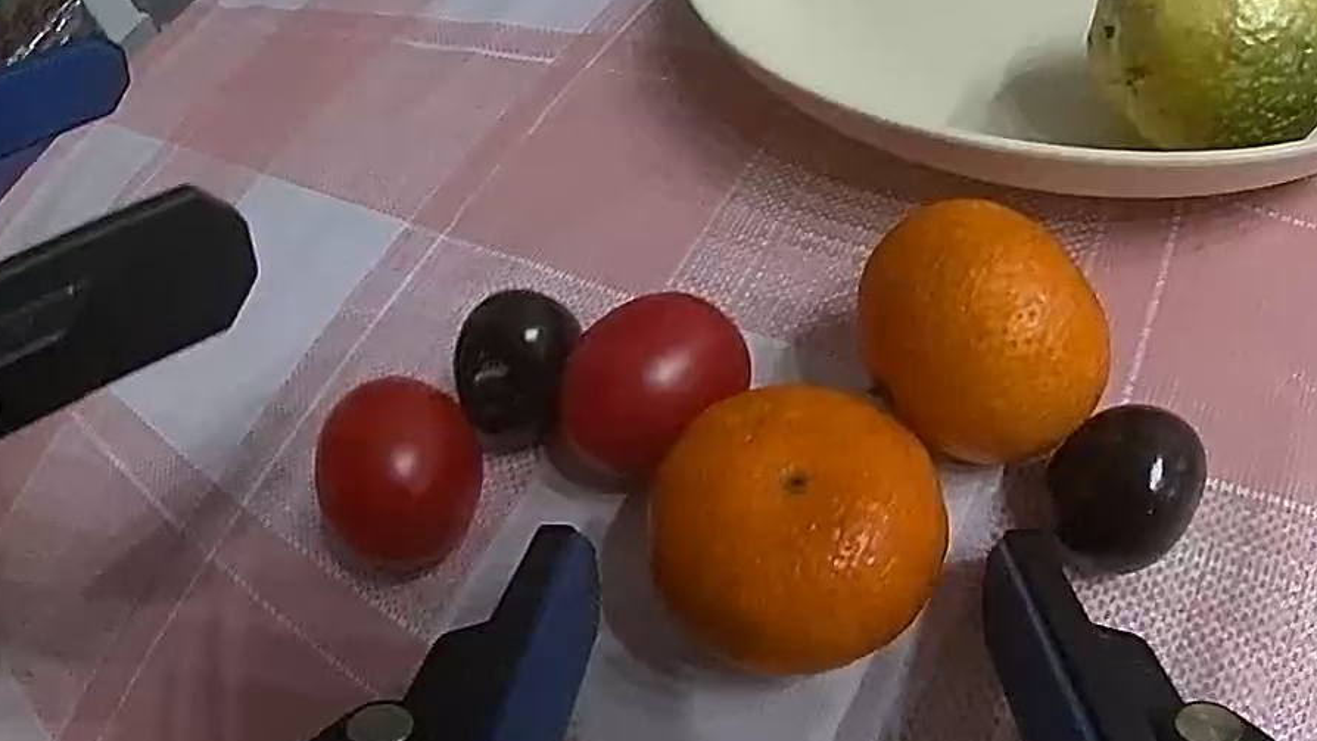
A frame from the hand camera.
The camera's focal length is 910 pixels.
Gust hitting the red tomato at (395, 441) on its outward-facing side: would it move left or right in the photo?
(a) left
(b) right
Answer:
(b) right
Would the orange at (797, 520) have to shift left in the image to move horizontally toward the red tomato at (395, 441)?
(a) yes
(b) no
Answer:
(a) yes
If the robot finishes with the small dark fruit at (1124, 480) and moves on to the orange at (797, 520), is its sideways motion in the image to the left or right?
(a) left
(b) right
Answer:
(a) left
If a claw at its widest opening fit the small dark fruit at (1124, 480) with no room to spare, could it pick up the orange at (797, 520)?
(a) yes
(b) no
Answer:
(b) no
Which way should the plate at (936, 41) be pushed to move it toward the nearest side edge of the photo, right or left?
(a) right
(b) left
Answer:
(a) right
